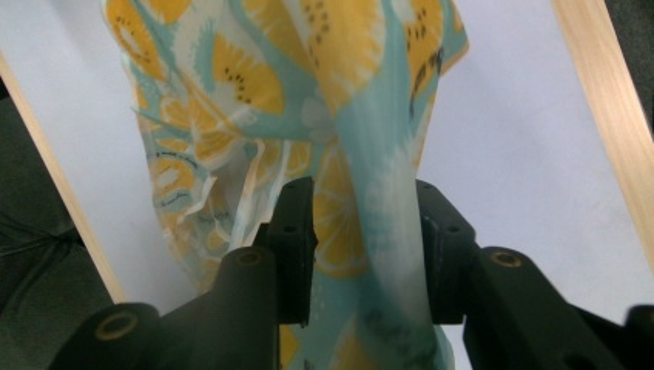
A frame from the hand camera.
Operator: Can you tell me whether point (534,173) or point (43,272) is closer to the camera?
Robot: point (534,173)
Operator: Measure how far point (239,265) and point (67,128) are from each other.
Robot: 33.5 cm
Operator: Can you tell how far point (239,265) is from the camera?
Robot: 7.0 cm
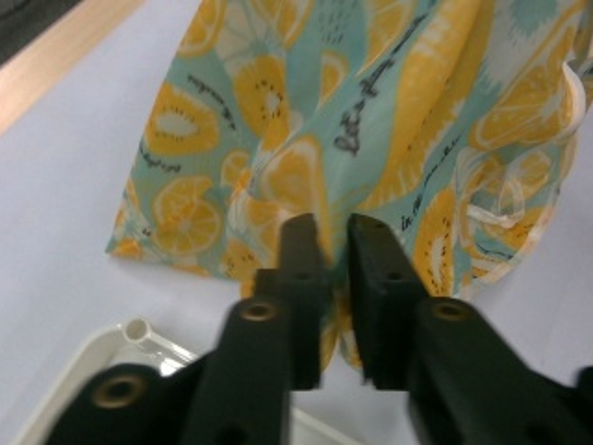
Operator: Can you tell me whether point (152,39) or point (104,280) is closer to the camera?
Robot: point (104,280)
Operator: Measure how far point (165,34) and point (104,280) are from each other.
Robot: 25.1 cm
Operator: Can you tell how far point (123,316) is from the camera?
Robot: 28.2 cm
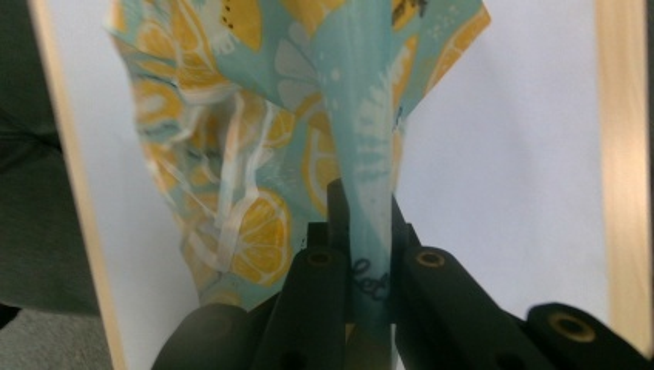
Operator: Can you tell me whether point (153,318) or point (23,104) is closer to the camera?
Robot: point (153,318)
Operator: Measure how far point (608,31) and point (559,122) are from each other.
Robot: 10.2 cm
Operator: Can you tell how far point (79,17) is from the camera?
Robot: 29.1 cm
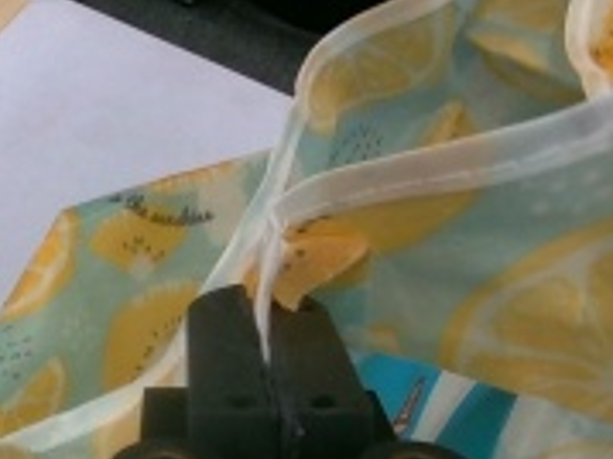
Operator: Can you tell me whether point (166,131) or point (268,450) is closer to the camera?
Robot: point (268,450)
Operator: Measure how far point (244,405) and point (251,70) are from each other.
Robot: 137.4 cm
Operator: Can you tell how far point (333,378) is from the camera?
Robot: 8.7 cm
